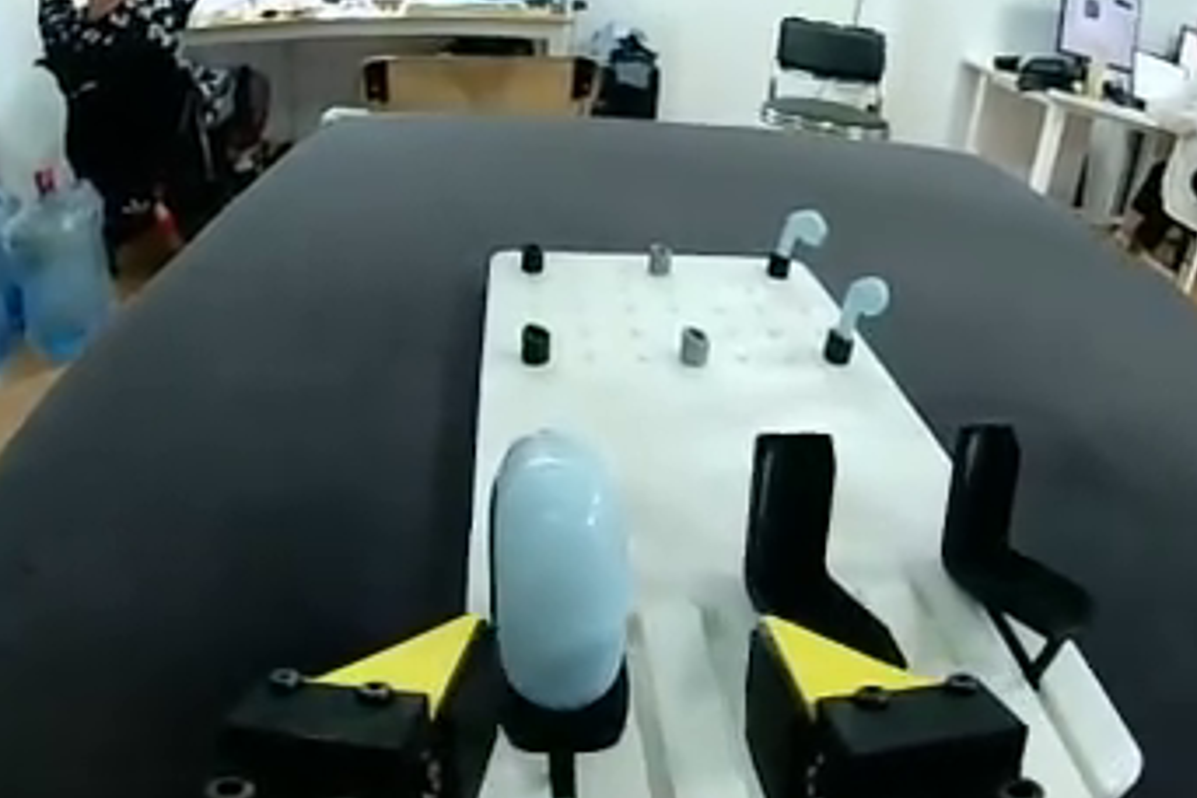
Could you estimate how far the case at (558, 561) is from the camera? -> Measured from the camera, the case at (558, 561) is 12.1 centimeters away.
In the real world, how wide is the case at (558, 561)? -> The case at (558, 561) is roughly 2.5 centimeters across.
